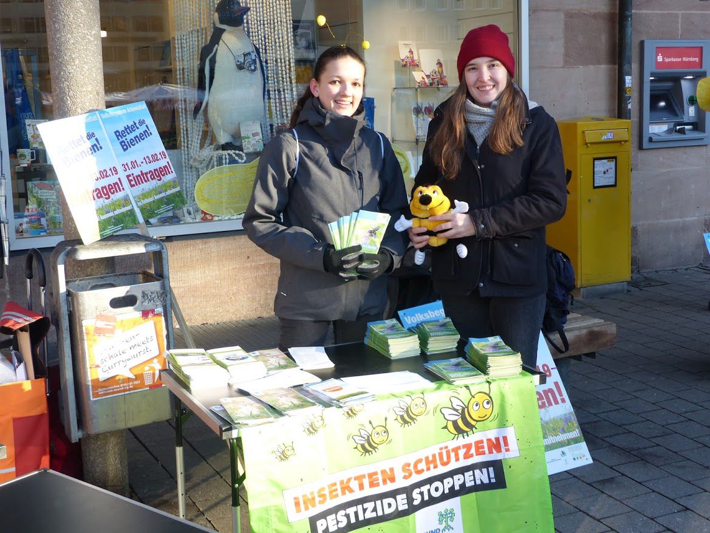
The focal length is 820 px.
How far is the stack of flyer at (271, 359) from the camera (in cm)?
302.9
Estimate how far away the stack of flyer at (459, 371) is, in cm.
285.5
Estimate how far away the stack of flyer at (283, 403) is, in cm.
257.6
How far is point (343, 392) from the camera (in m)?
2.648
